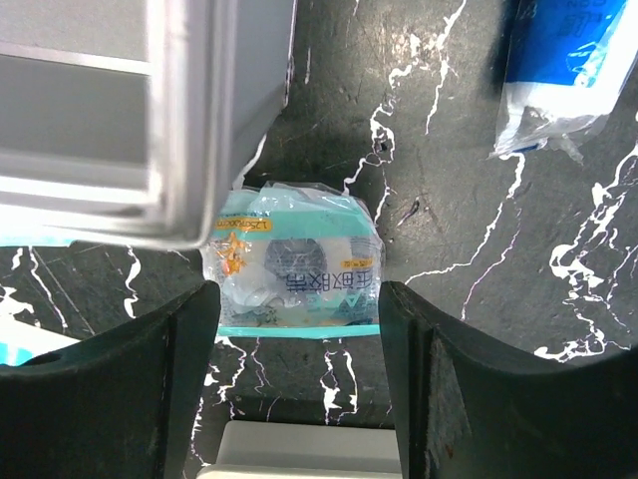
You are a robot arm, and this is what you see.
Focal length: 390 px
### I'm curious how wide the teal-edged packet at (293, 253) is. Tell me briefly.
Close to 7.7cm.

